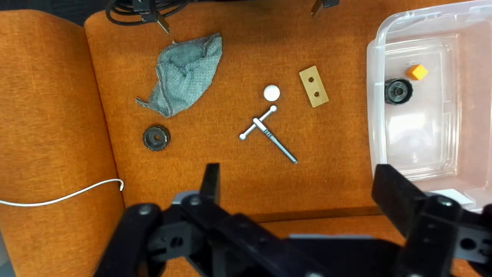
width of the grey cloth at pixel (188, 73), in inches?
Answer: 5.0 in
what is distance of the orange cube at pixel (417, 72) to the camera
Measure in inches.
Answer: 24.4 in
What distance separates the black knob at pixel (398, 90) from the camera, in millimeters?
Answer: 632 mm
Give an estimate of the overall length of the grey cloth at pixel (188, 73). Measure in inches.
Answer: 7.9 in
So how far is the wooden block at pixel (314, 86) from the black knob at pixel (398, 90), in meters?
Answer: 0.186 m
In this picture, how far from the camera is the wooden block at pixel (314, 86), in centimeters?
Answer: 65.3 cm
